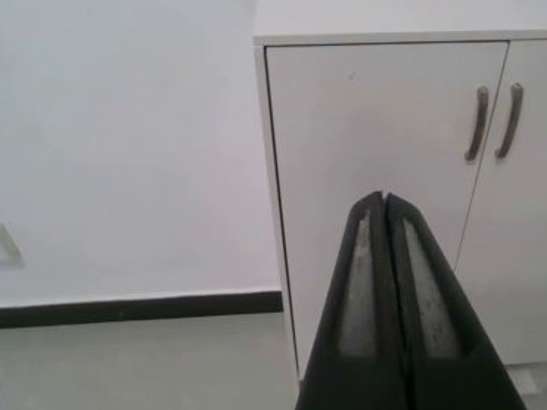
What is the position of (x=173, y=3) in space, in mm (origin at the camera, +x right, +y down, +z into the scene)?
(-138, -283, 723)

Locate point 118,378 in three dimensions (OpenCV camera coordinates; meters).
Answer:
(-0.327, 0.372, 1.070)

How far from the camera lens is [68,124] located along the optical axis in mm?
849

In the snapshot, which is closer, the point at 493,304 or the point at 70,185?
the point at 493,304

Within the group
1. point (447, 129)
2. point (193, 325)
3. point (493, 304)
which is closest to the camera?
point (447, 129)

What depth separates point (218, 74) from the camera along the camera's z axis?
786mm

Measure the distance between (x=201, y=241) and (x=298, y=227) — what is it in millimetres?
449

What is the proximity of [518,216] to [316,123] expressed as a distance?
312mm

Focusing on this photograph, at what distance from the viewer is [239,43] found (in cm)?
75.3

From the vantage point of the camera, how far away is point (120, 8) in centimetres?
73.1

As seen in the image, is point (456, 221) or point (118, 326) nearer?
point (456, 221)

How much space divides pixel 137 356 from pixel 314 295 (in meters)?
0.581

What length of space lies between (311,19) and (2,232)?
78.6cm

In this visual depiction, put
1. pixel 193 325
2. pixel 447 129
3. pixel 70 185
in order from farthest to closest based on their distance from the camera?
pixel 193 325 > pixel 70 185 > pixel 447 129

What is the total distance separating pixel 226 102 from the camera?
0.817 m

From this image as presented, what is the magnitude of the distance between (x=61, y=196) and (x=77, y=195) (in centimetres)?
2.9

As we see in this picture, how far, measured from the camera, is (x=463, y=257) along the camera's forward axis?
25.84 inches

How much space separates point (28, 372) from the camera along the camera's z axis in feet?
3.628

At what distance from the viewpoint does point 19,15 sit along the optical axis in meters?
0.743

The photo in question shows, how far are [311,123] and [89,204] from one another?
58.9 cm

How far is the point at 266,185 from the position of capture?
36.43 inches

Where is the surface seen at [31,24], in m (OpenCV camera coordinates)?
(-0.336, -0.253, 0.749)
